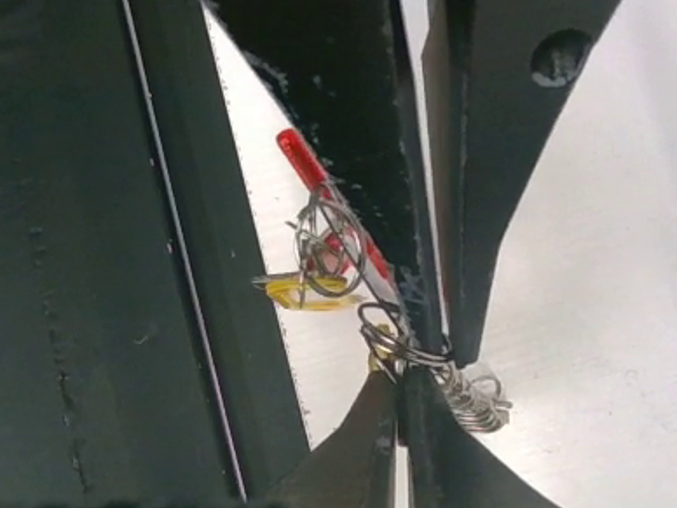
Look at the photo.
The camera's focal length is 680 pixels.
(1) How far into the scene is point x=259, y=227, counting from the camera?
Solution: 315 millimeters.
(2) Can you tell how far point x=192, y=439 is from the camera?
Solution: 301 millimeters.
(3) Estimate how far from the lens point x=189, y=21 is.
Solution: 335 millimeters.
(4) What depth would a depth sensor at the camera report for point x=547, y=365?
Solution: 291 millimeters.
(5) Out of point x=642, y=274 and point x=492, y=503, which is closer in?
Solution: Point x=492, y=503.
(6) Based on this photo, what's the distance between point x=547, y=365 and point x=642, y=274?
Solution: 60 millimeters.
